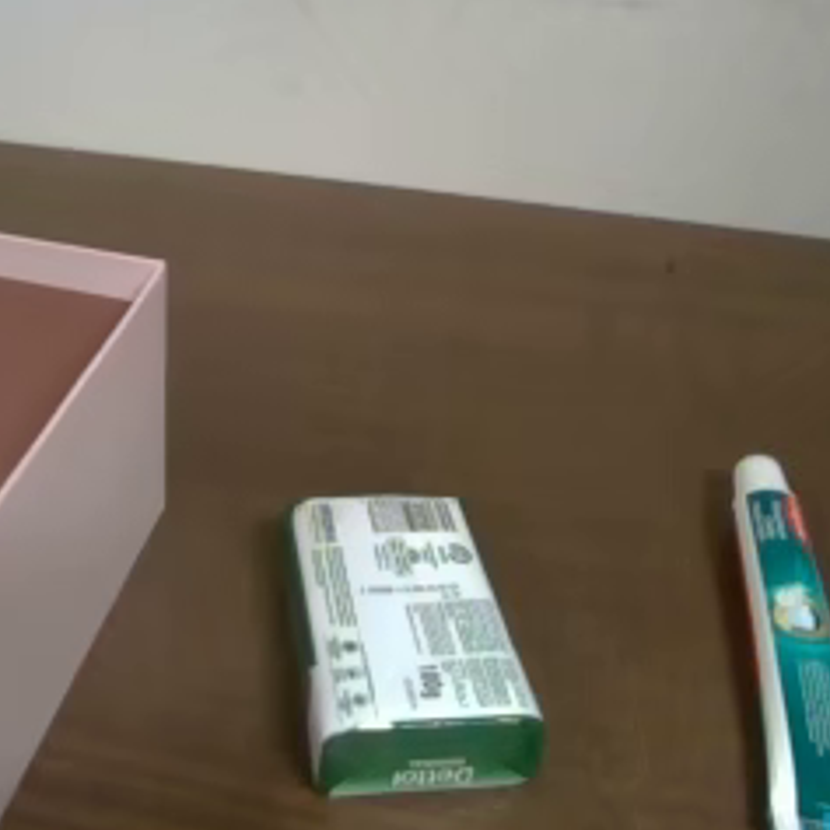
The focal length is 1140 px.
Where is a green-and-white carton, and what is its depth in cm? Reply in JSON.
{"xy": [425, 723], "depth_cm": 27.4}
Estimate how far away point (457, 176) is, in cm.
62.8
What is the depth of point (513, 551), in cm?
37.3
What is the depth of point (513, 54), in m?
0.592
